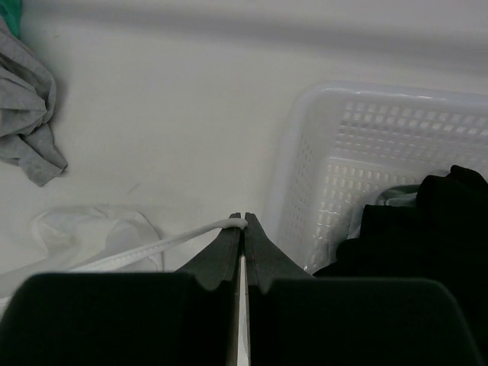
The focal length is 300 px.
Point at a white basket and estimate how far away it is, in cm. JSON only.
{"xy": [358, 139], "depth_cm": 33.0}
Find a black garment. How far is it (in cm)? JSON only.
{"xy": [435, 240], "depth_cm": 22.1}
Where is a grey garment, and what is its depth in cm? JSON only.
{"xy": [27, 85], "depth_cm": 39.9}
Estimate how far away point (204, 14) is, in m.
0.463
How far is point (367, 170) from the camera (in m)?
0.354
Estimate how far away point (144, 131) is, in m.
0.425
